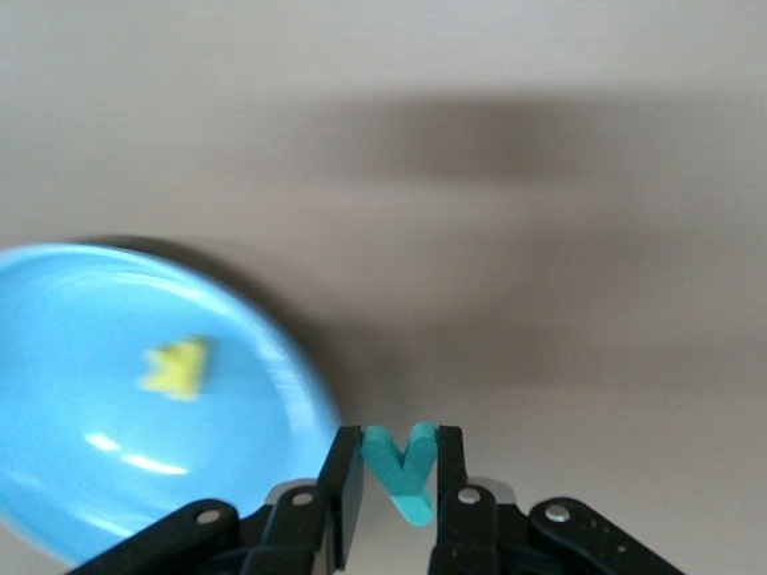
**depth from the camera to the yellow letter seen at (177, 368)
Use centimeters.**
I'd say 23.8 cm.

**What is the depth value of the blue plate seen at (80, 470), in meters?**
About 0.272 m from the camera.

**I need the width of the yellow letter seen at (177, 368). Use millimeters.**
I'd estimate 27 mm.

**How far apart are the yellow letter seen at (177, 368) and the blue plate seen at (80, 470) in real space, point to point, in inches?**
3.9 in

